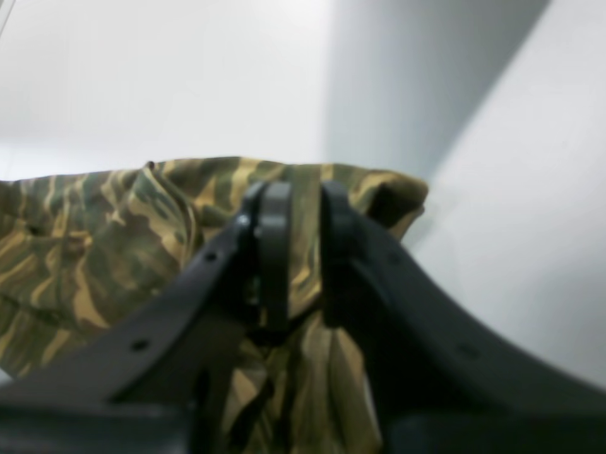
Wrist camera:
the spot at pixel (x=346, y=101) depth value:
9.1in
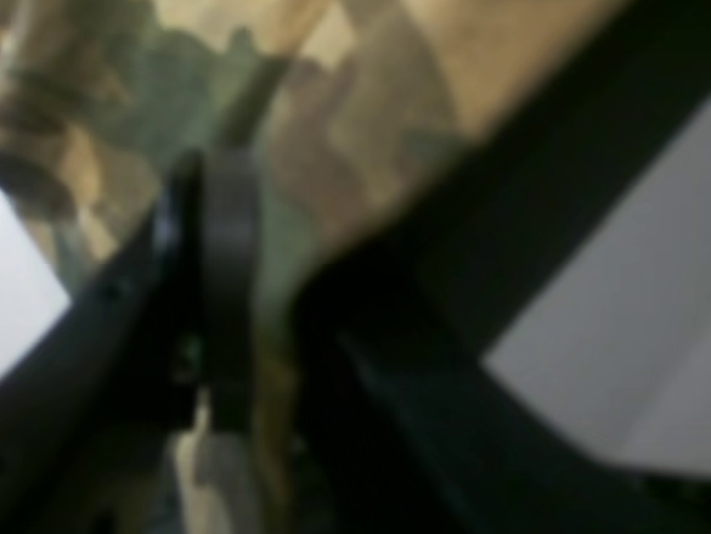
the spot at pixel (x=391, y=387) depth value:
2.8in
